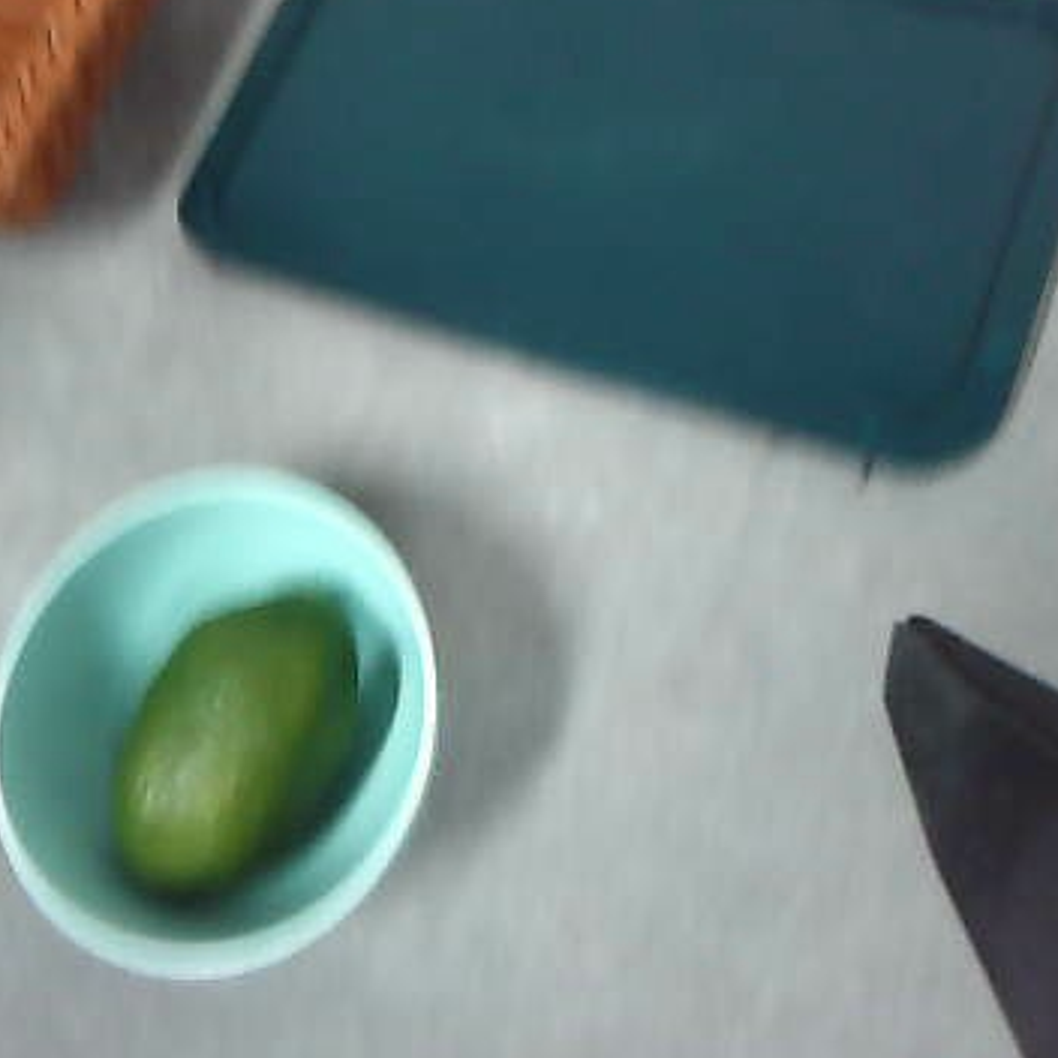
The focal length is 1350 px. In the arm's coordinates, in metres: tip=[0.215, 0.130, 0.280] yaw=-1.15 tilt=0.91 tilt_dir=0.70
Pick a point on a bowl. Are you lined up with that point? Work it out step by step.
Bowl: at (49, 776)
Where the gripper would land if it went straight down: (727, 918)
Offset right in the picture ≈ -0.166 m
Offset up in the picture ≈ 0.034 m
Picture right, in the arm's axes = (cos(yaw), sin(yaw)) = (cos(-1.15), sin(-1.15)) = (0.408, -0.913)
Picture up, in the arm's axes = (-sin(yaw), cos(yaw)) = (0.913, 0.408)
Move = offset right × picture right + offset up × picture up = -0.166 × (0.408, -0.913) + 0.034 × (0.913, 0.408) = (-0.037, 0.165) m
Goal = tip + move = (0.215, 0.130) + (-0.037, 0.165) = (0.178, 0.295) m
Length of the move = √((-0.037)² + 0.165²) = 0.169 m
Lined up (within 0.02 m)? 0.169 ≥ 0.02, so no
